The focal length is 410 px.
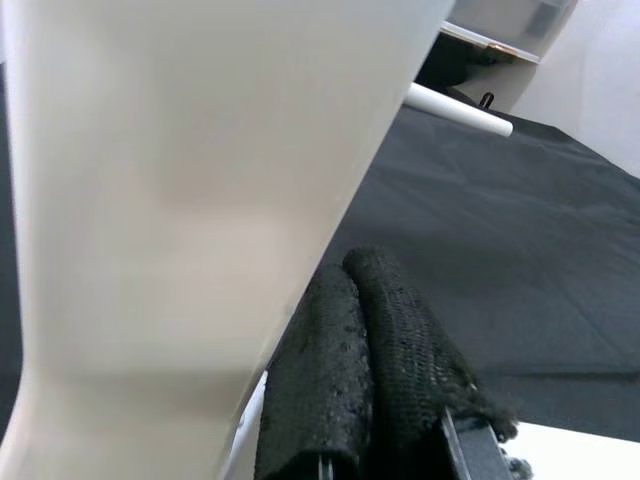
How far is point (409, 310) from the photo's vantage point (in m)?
0.067

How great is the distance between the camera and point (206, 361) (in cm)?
7.0

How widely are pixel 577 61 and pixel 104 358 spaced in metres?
0.966

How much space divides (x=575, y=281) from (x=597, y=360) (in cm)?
9.2

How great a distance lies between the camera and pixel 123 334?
0.225 ft

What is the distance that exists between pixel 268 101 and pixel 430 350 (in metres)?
0.046

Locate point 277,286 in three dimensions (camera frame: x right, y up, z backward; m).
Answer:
(-0.007, -0.007, -0.064)

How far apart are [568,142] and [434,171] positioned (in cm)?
48.2

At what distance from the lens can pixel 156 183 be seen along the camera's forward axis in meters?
0.065

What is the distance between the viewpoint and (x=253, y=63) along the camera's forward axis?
6.2cm

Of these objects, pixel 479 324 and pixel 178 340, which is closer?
pixel 178 340

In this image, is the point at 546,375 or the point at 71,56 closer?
the point at 71,56

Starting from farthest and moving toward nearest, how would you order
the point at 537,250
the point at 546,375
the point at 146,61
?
1. the point at 537,250
2. the point at 546,375
3. the point at 146,61

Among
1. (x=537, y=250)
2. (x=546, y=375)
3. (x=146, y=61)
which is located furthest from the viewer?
(x=537, y=250)

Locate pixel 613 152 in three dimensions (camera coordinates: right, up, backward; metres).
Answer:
(0.521, 0.158, -0.735)

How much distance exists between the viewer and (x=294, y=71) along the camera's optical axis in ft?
0.205

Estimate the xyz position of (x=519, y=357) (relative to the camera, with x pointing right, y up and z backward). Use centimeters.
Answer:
(10.6, -6.4, -22.2)

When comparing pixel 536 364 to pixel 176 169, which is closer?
pixel 176 169

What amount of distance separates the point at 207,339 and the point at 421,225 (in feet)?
0.864

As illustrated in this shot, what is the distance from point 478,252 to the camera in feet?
1.005

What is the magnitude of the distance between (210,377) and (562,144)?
0.808m

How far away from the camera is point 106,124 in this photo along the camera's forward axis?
0.062 m

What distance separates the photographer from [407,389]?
57 mm
